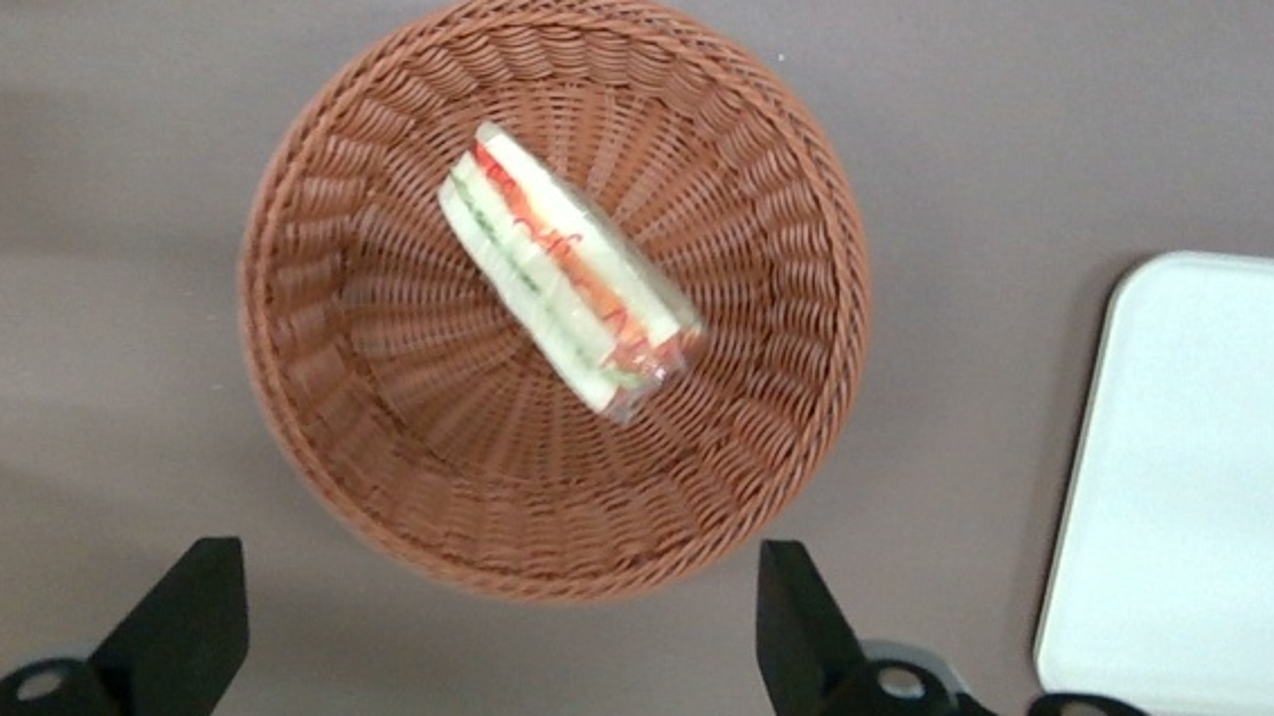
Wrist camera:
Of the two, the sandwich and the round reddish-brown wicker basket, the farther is the round reddish-brown wicker basket.
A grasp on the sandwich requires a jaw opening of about 55 mm.
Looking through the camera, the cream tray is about 478 mm away.
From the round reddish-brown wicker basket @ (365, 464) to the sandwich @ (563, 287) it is 166 mm.
